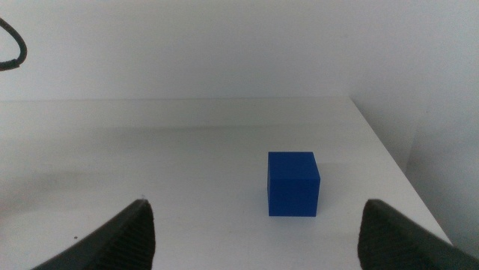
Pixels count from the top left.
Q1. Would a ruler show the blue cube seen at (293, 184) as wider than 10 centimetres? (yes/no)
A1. No

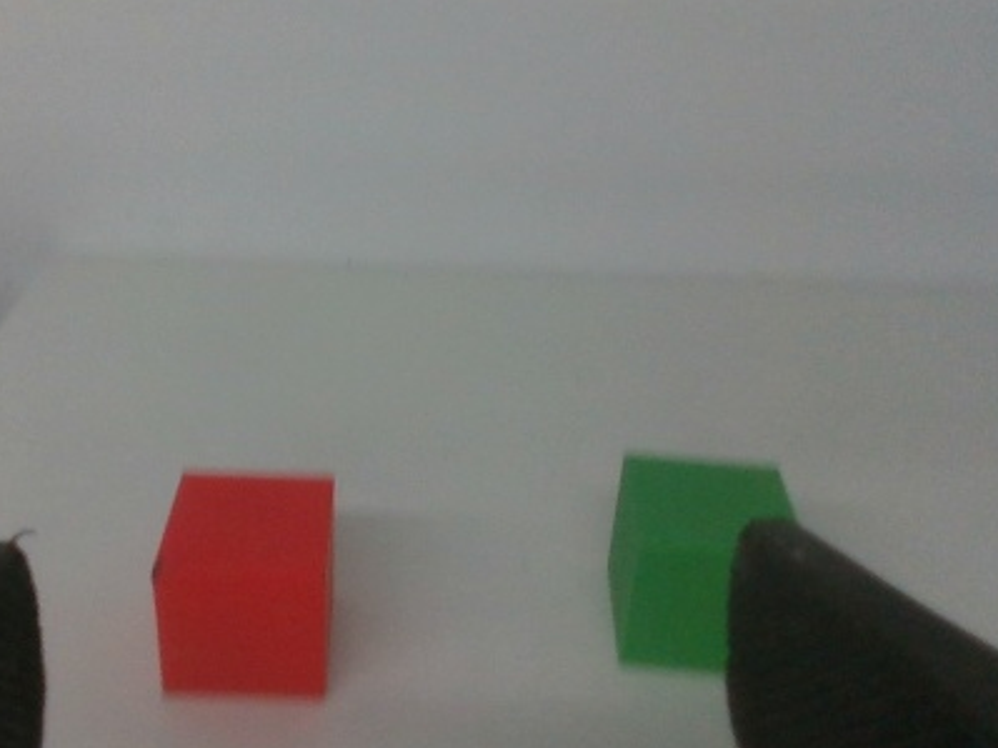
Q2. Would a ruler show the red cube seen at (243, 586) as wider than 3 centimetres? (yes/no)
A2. Yes

